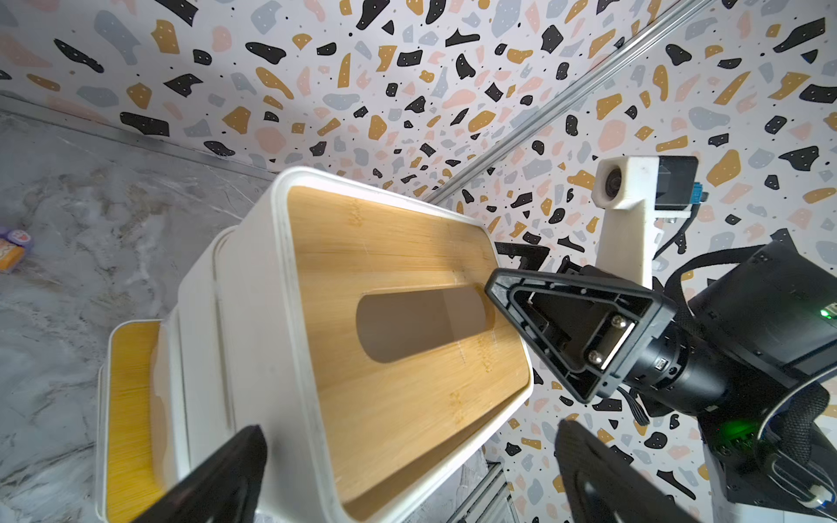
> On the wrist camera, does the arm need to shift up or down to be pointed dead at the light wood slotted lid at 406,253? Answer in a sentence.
For pointing at the light wood slotted lid at 406,253, the required shift in the wrist image is up.
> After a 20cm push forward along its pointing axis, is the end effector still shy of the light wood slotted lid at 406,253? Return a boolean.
false
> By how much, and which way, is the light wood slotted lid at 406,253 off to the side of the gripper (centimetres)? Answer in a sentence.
In the left-right direction, the light wood slotted lid at 406,253 is displaced from the claw by 0.4cm left.
